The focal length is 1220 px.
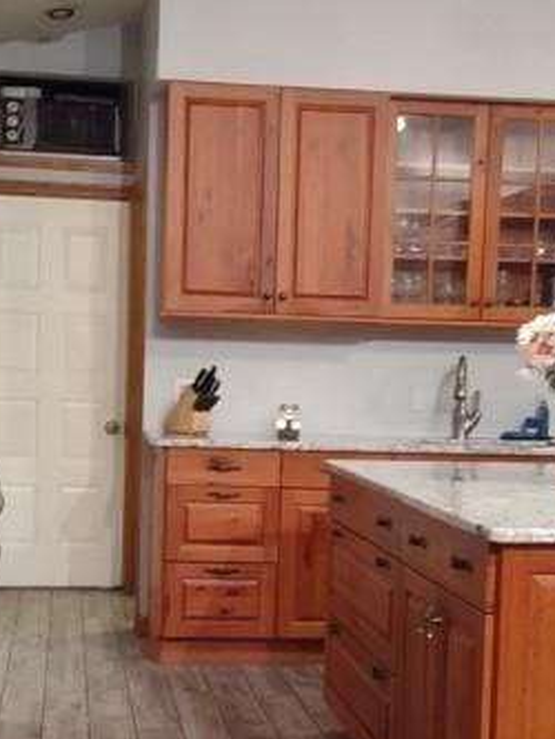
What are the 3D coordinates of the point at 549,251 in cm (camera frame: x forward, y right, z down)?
(530, 116, -49)

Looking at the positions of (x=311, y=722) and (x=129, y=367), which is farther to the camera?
(x=129, y=367)

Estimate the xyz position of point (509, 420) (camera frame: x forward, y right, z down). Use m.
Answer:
(5.57, 1.05, 0.24)

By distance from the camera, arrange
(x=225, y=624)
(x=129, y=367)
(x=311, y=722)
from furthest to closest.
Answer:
(x=129, y=367), (x=225, y=624), (x=311, y=722)

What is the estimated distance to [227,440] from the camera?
492cm

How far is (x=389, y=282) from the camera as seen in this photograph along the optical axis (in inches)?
203

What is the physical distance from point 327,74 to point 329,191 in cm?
48

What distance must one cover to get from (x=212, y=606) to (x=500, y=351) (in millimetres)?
1803

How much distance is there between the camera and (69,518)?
6157 millimetres

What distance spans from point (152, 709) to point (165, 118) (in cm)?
246

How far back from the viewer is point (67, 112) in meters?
6.15

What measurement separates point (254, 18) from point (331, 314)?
1.23 metres

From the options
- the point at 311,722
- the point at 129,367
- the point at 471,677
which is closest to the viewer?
the point at 471,677

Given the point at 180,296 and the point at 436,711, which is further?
the point at 180,296

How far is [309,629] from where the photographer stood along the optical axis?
487cm

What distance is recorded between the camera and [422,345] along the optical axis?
553cm

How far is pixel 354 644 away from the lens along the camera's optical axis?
3522 millimetres

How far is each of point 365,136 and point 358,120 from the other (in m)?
0.07

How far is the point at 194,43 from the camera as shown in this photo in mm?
5056

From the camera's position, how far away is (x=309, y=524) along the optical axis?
16.0ft

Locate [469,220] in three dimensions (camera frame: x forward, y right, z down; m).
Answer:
(5.23, 0.81, -0.62)

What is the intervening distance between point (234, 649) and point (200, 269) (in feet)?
5.09

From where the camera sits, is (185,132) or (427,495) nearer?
(427,495)
